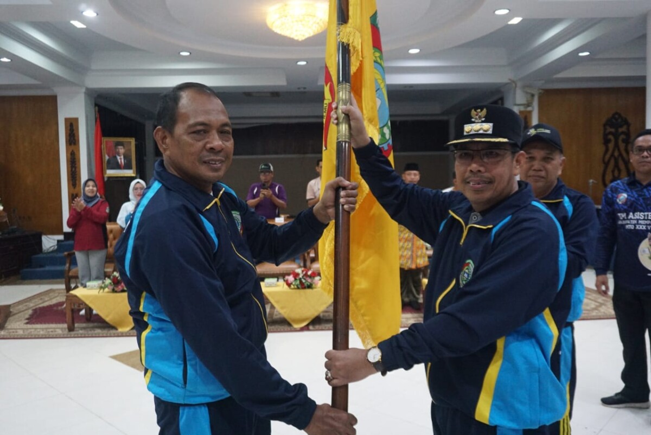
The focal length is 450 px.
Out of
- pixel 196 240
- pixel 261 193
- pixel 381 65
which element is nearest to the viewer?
pixel 196 240

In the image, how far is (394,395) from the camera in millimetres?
3191

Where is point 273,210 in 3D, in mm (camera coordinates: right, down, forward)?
(-767, -108, 6668)

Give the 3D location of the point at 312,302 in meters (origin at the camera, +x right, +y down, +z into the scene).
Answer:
(-0.13, 0.89, 4.71)

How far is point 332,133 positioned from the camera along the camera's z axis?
192cm

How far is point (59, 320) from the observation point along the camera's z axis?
514 centimetres

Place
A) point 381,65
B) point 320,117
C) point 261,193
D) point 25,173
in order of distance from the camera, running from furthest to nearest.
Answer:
point 320,117 > point 25,173 > point 261,193 > point 381,65

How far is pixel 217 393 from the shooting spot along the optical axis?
4.03 ft

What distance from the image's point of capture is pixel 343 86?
153cm

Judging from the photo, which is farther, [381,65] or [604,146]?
[604,146]

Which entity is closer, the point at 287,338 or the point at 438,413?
the point at 438,413

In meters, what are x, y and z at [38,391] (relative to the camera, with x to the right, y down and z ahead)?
(-2.12, 1.29, 3.33)

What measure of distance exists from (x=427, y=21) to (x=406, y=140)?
705cm

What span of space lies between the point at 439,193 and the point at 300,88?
27.3 ft

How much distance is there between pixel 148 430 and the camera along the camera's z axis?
9.08 ft

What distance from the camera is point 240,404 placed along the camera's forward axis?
1.21 meters

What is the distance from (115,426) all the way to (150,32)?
4944 millimetres

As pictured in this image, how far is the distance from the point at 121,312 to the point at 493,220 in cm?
443

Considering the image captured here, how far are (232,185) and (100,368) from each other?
962 cm

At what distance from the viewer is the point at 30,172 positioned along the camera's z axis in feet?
28.5

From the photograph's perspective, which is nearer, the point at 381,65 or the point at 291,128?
the point at 381,65

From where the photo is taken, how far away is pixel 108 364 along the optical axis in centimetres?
386

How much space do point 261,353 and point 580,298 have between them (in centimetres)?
170
